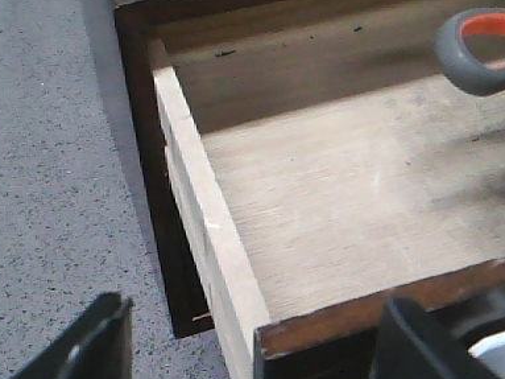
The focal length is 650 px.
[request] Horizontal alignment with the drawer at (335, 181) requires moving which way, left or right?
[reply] right
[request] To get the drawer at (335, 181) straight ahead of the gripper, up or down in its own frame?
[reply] down
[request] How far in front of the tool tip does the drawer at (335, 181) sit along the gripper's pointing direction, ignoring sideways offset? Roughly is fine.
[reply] 18 centimetres
